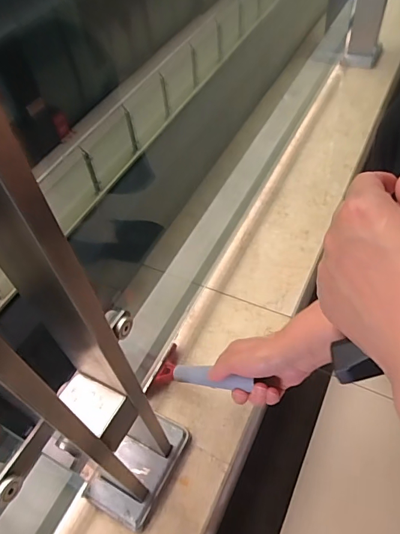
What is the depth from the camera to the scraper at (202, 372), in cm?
50.6
